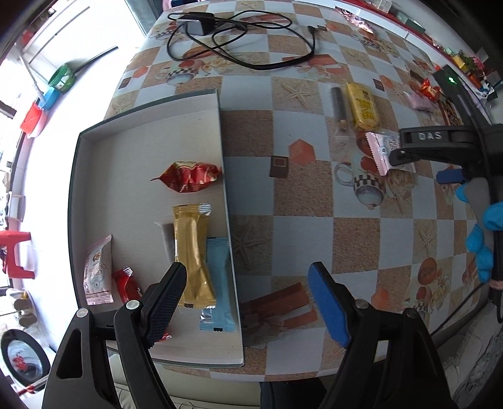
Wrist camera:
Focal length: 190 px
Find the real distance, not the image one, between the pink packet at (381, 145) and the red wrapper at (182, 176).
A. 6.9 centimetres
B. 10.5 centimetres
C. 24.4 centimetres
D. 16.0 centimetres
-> C. 24.4 centimetres
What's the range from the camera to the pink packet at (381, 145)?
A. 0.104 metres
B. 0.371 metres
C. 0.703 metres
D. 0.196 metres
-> D. 0.196 metres
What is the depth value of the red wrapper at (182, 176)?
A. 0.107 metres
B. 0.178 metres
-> B. 0.178 metres
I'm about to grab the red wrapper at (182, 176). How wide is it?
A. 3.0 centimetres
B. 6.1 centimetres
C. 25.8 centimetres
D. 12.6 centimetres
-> A. 3.0 centimetres
